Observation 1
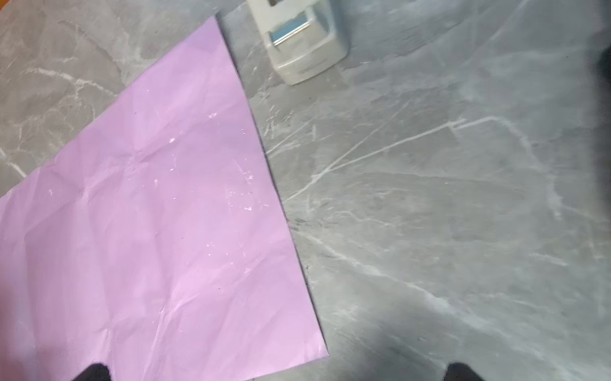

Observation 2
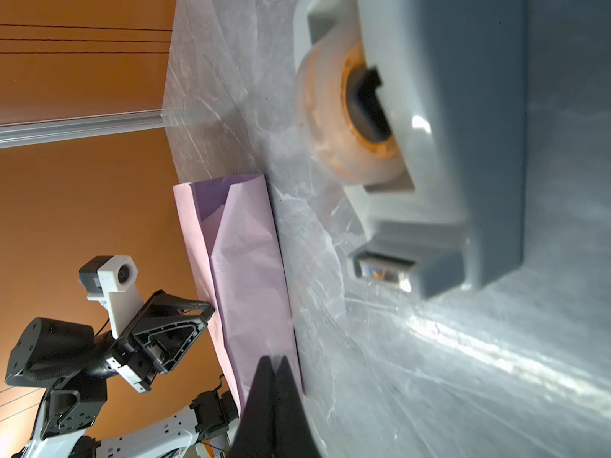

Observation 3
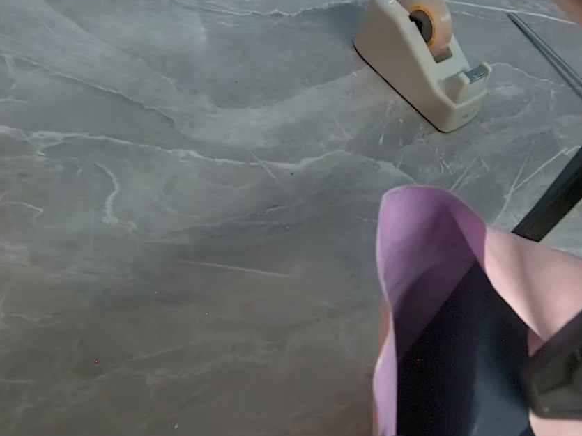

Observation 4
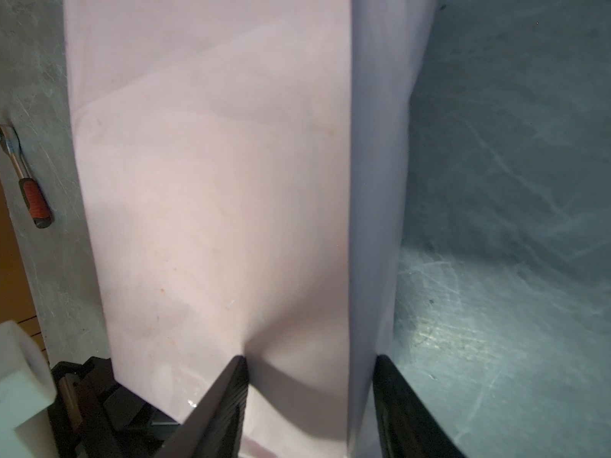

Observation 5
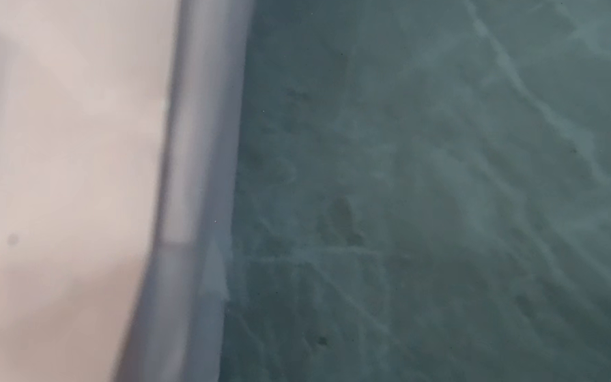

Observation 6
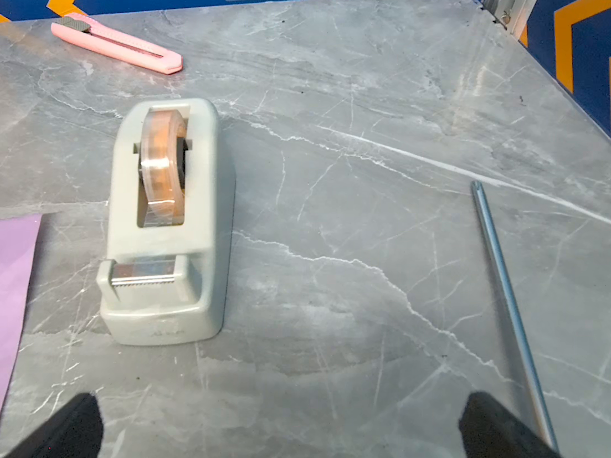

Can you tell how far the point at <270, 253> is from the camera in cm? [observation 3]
28.6 centimeters
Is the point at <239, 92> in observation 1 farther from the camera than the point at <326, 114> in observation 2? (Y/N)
Y
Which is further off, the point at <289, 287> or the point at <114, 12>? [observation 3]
the point at <114, 12>
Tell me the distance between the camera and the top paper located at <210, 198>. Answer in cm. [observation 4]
8.1 centimeters
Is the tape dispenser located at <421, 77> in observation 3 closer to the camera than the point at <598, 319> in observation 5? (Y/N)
N
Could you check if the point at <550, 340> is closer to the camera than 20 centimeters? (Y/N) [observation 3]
Y
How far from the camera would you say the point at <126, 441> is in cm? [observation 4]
14.4 centimeters
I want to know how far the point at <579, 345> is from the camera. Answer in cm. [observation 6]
18.4 centimeters
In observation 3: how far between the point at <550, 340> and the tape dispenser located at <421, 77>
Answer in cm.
27.1 centimeters
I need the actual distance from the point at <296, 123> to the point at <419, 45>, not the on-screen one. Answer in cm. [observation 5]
3.2 centimeters
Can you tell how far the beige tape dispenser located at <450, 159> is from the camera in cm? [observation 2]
8.1 centimeters
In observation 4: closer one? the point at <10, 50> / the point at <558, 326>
the point at <558, 326>
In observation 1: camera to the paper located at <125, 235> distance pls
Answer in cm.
31.0 centimeters
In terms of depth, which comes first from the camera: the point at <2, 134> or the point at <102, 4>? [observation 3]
the point at <2, 134>
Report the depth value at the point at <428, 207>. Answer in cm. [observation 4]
12.5 centimeters
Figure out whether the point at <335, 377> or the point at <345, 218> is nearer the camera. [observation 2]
the point at <345, 218>
